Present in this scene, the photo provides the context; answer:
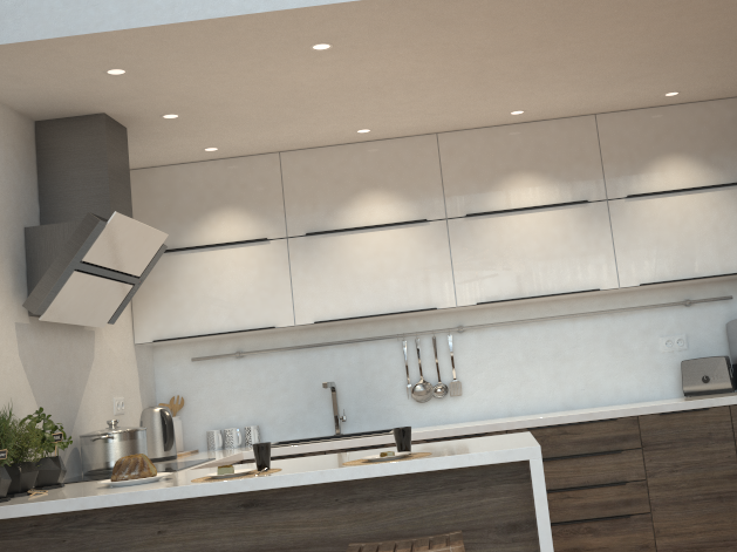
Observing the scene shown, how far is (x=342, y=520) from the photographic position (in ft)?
11.8

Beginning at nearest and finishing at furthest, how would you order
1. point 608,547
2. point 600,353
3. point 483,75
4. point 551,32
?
point 551,32
point 483,75
point 608,547
point 600,353

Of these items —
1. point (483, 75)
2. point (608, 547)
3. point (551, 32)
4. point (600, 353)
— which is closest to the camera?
point (551, 32)

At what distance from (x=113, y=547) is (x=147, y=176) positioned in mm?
2543

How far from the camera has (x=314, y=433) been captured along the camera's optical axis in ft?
19.1

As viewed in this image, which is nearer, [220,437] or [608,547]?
[608,547]

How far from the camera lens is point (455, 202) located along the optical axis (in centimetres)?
552

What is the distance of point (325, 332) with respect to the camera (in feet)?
19.2

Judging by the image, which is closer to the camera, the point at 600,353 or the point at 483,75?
the point at 483,75

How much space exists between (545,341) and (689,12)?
2.26 meters

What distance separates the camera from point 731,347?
18.1ft

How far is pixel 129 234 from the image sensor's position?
15.1 feet

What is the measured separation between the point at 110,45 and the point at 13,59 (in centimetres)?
37

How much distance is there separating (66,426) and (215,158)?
171cm

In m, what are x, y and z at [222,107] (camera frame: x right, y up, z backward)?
(-0.66, 0.76, -4.69)

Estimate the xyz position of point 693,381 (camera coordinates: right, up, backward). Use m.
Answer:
(1.72, -0.56, -5.44)

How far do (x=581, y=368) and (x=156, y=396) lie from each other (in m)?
2.36

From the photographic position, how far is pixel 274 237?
18.4 ft

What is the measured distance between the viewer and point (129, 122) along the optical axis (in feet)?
15.7

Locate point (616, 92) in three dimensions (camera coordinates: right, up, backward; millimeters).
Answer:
(1238, 917, -5072)

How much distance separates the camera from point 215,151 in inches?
217

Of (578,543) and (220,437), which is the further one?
(220,437)

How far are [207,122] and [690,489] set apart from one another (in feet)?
9.52
